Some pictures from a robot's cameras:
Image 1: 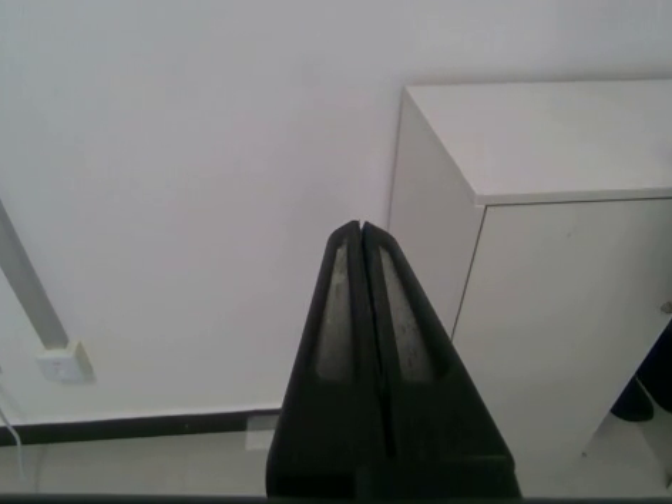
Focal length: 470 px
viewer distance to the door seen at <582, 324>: 423 mm
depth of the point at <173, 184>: 567 mm
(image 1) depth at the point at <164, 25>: 462 mm
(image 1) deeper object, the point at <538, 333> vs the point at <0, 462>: The point at <0, 462>
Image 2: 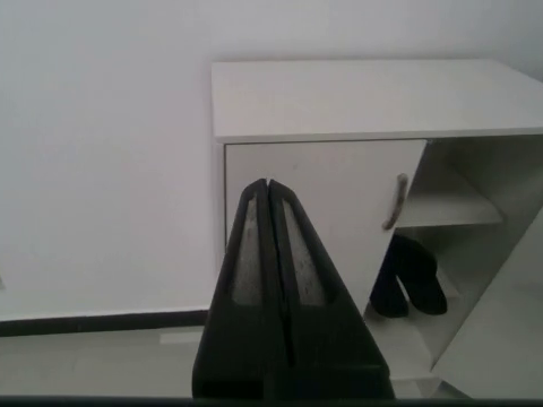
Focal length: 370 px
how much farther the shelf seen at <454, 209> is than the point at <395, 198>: 145 mm
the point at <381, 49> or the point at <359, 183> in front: The point at <359, 183>
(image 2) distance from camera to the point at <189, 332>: 924 mm
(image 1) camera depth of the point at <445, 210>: 403 mm
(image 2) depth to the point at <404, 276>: 729 mm
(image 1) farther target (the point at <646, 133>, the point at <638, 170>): The point at <646, 133>
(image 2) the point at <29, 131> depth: 574 mm
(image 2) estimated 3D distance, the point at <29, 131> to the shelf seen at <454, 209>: 687 mm
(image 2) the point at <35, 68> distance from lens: 521 mm
